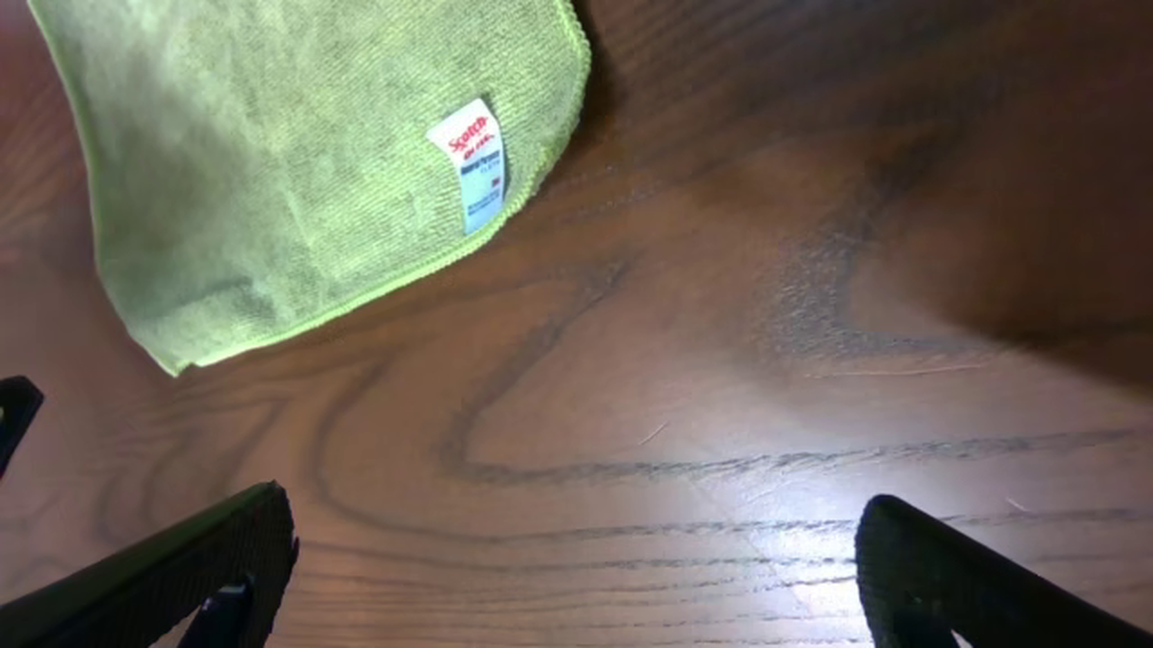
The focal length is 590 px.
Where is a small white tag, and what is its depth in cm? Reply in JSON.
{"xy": [465, 135], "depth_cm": 18.4}
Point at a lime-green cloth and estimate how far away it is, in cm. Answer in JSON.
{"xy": [258, 105], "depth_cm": 24.2}
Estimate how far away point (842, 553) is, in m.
0.151
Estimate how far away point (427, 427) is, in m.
0.227
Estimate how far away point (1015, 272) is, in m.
0.121
